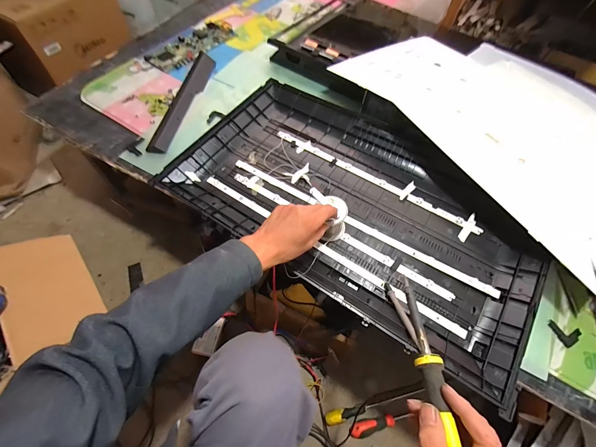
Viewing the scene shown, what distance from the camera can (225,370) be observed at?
307 mm

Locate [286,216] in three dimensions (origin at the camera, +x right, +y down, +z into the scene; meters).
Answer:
(-0.017, -0.010, 0.440)

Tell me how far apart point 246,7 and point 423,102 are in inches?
31.82

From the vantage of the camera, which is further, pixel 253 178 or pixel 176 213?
pixel 176 213

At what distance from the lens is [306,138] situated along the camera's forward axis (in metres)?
0.708

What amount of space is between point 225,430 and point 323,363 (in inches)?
19.47

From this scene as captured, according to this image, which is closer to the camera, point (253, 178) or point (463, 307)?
point (463, 307)

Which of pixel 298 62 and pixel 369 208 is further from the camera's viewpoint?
pixel 298 62

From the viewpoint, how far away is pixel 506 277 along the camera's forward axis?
518 mm

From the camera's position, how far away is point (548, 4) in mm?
1077

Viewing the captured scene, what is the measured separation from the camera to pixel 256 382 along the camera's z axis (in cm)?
28.3

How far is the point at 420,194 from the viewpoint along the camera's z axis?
0.617m

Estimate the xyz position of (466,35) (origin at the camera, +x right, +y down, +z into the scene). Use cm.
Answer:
(63.0, -70.0, 108.0)

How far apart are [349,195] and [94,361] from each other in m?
0.497

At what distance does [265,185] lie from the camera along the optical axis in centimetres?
63.9

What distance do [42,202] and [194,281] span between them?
89.8 centimetres

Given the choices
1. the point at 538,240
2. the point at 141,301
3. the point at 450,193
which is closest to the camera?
the point at 141,301

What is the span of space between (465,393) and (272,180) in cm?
65.0

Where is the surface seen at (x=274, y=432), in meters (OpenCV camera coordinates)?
(-0.023, 0.206, 0.285)

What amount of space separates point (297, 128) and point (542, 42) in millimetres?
1004

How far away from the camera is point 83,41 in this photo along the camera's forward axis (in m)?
1.015

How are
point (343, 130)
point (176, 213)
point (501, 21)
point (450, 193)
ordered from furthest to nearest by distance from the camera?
point (501, 21), point (176, 213), point (343, 130), point (450, 193)

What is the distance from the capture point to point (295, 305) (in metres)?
0.677
